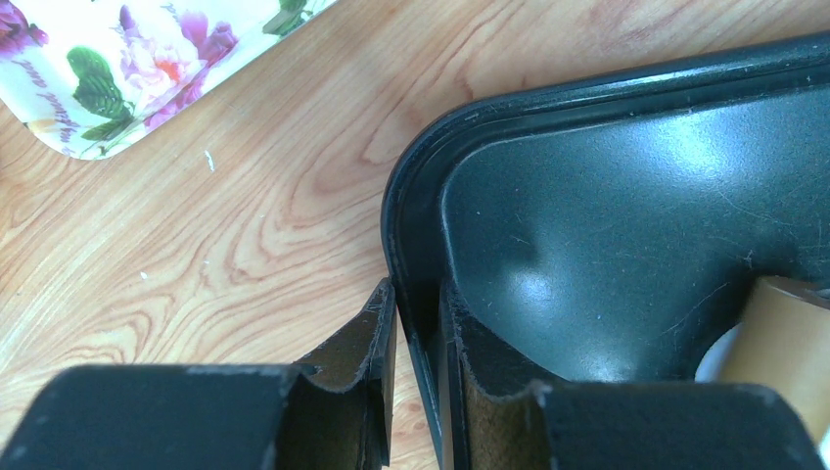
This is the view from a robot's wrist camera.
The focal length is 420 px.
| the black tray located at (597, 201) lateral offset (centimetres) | right by 5.9 |
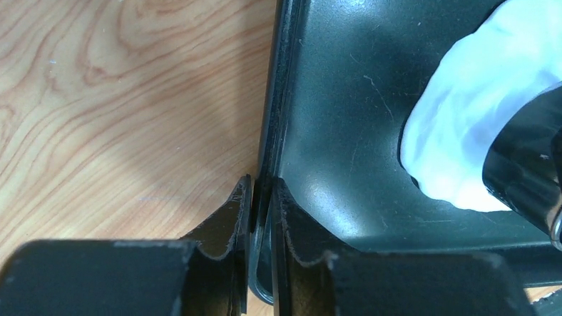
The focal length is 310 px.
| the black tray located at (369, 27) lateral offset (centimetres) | right by 4.4 |
